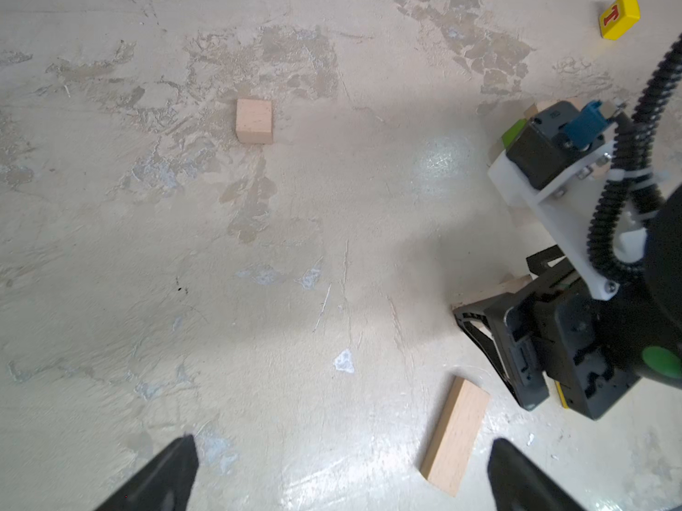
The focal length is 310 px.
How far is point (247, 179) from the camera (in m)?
0.274
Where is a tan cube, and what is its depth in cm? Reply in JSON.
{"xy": [254, 110], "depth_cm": 26.8}
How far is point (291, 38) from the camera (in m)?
0.312
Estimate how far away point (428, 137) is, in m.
0.310
